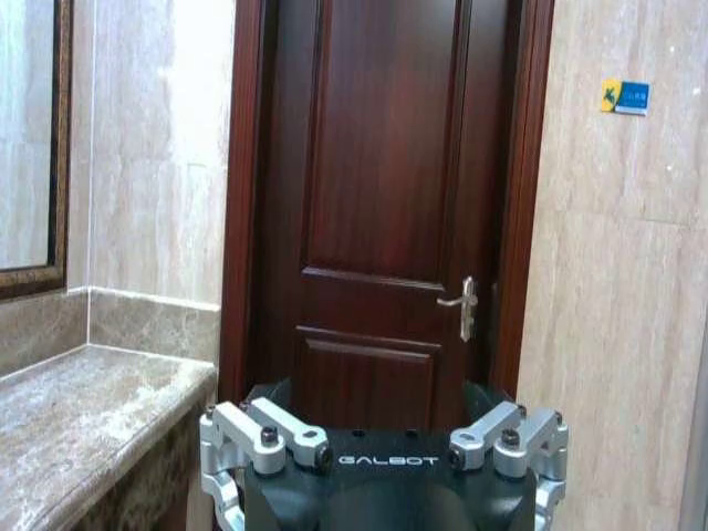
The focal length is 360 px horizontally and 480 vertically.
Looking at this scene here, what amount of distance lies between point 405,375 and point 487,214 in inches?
17.29

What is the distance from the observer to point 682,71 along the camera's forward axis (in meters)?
0.96

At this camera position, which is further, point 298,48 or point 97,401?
point 298,48

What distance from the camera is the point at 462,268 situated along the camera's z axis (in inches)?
42.48

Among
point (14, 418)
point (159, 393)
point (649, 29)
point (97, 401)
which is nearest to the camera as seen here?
point (14, 418)

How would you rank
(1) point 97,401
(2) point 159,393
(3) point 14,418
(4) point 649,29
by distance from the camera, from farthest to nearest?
(4) point 649,29 > (2) point 159,393 > (1) point 97,401 > (3) point 14,418

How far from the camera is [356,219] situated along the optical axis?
3.541 ft

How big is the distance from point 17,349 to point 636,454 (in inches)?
61.36

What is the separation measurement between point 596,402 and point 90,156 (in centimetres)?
149.7

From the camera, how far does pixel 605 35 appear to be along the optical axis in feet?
3.14

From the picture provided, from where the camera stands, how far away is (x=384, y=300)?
1.08 meters

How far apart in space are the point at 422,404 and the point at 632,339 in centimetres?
59.6

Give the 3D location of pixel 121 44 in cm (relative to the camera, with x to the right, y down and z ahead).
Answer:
(-66.0, -46.6, 99.1)

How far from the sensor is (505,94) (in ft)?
3.40

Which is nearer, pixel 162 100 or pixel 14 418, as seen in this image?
pixel 14 418

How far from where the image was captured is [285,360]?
1.09 meters

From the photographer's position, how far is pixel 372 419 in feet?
3.61

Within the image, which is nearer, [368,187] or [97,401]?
[97,401]

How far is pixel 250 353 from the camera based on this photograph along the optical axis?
1031mm

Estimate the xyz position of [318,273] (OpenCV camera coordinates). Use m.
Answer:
(-0.123, 0.011, 1.083)

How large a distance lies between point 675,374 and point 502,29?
0.88 metres

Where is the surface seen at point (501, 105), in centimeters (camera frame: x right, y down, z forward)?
(41.8, -35.8, 104.7)

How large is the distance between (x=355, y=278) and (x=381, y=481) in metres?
0.96
